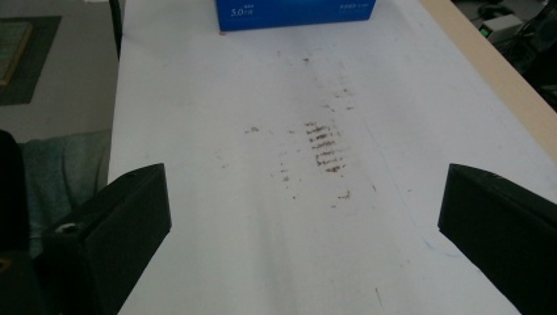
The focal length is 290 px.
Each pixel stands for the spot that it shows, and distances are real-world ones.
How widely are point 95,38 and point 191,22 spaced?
1.250 meters

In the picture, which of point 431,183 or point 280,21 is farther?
point 280,21

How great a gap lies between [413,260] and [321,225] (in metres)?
0.092

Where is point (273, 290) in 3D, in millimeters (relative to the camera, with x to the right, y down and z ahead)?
(-4, 118, 251)

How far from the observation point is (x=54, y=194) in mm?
392

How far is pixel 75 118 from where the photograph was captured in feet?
3.710

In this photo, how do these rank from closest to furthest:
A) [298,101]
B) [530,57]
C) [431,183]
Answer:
[431,183], [298,101], [530,57]

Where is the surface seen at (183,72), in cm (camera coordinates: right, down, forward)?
(-12.9, -11.5, 38.7)

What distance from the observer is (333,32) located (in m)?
0.450

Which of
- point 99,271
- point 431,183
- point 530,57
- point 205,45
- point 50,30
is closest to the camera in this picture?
point 99,271

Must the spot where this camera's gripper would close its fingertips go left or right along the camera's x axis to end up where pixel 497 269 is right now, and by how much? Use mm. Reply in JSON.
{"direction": "right", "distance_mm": 49}

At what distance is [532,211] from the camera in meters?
0.065

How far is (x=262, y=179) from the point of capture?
12.14 inches

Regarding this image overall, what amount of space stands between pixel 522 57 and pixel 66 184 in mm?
1618

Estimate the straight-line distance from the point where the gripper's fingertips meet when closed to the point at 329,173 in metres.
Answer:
0.209

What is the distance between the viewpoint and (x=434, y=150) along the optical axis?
340 millimetres

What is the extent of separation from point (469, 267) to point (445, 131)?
0.164 m

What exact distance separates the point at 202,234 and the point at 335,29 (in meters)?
0.370

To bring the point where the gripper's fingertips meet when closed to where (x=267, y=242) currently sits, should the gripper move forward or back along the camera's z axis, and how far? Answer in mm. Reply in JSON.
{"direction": "forward", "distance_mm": 161}

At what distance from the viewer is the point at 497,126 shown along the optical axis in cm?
36.5

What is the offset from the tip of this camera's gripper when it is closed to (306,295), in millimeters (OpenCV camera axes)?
(16, 115, 137)

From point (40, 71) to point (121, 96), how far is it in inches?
49.84

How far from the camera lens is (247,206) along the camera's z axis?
0.956 feet

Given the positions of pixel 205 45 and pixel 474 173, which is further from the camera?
pixel 205 45

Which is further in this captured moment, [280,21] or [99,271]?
[280,21]

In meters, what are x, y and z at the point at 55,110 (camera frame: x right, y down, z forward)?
(-0.899, -0.187, 1.146)

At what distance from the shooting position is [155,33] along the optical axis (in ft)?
1.404
